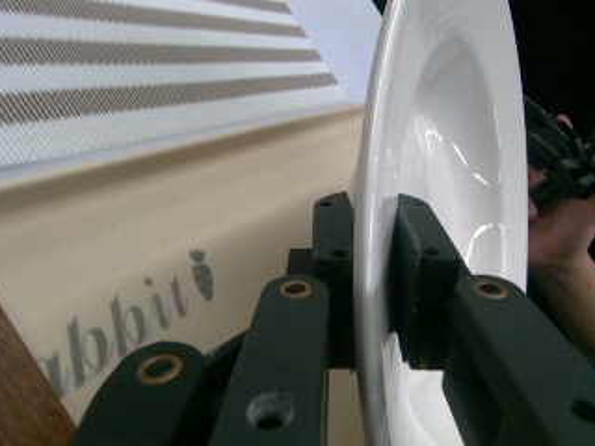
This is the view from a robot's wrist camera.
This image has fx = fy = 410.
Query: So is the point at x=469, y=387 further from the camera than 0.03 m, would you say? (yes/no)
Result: yes
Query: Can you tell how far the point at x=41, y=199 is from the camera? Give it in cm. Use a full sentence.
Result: The point at x=41, y=199 sits 12.6 cm from the camera.
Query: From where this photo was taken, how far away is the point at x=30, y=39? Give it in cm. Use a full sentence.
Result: The camera sees the point at x=30, y=39 at a depth of 15.6 cm.
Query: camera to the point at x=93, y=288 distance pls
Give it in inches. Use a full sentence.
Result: Seen from the camera, the point at x=93, y=288 lies at a depth of 5.1 in.
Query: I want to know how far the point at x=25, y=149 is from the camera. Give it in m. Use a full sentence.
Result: The camera is separated from the point at x=25, y=149 by 0.137 m.
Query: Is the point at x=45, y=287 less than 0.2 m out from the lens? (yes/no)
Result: yes
